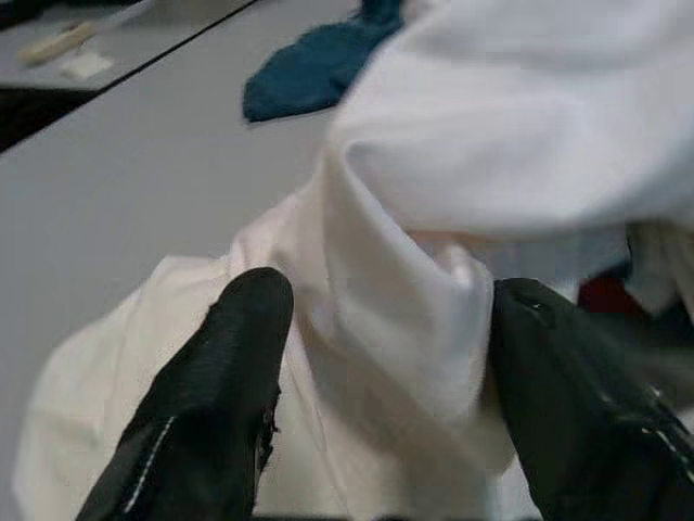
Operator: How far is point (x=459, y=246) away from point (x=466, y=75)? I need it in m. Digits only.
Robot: 0.04
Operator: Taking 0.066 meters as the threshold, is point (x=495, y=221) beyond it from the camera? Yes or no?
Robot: Yes
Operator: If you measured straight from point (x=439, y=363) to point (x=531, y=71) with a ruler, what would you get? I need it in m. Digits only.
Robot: 0.07
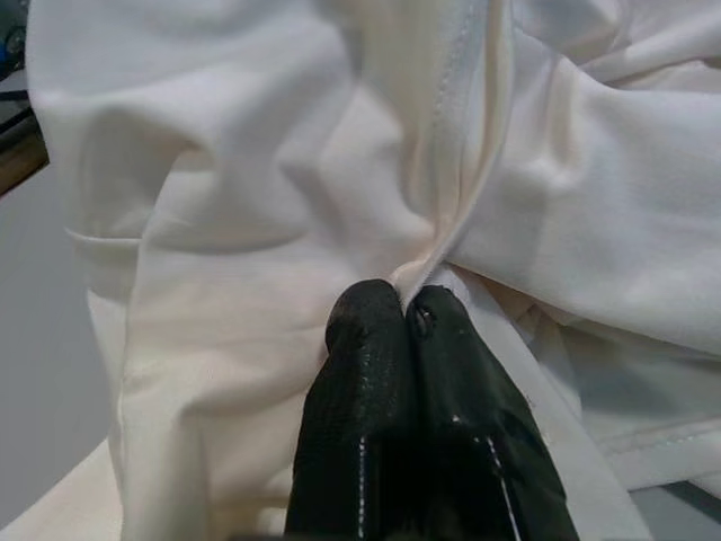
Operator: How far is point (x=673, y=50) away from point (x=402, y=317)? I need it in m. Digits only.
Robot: 0.10
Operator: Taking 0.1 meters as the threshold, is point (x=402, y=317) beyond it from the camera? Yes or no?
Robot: No
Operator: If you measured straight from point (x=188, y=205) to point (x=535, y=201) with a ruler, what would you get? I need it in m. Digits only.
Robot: 0.08
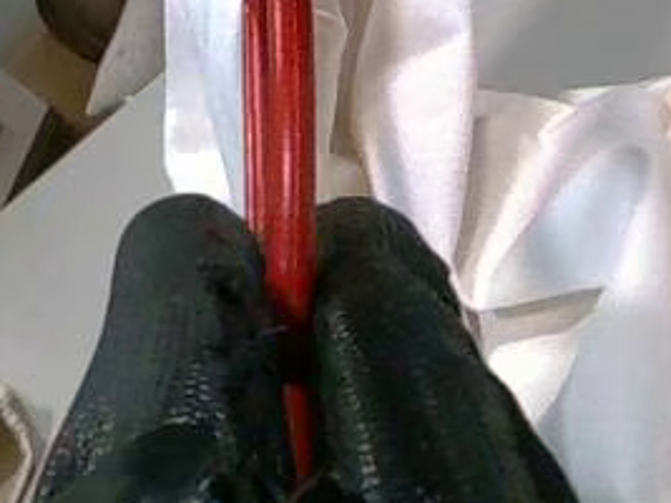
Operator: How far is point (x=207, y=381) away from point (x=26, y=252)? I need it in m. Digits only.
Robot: 0.77
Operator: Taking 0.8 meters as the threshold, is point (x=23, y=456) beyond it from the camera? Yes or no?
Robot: No
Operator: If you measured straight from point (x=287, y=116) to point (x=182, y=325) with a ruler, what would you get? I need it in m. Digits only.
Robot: 0.03
